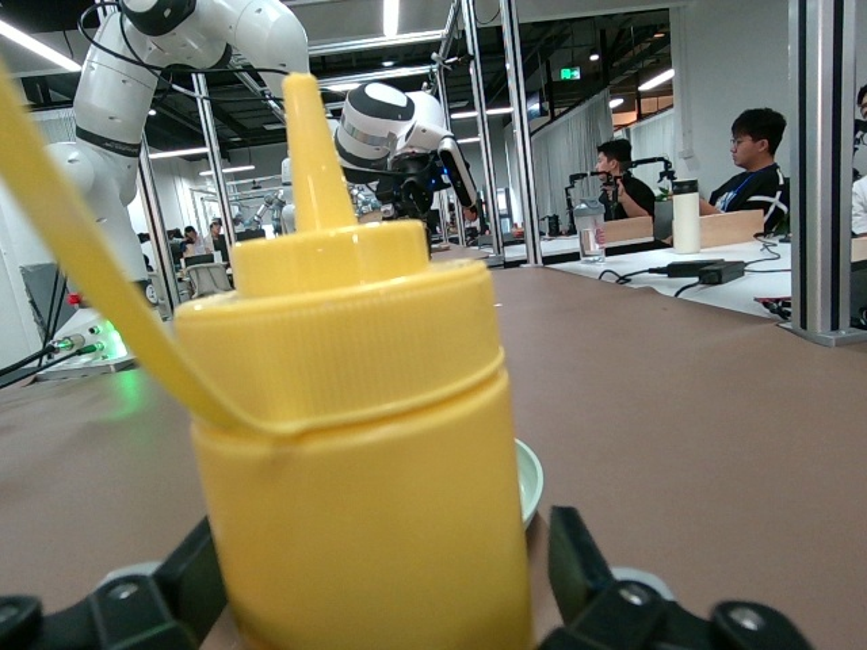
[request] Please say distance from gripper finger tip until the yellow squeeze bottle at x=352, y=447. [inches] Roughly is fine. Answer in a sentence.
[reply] The yellow squeeze bottle lies roughly 3 inches from the fingertips.
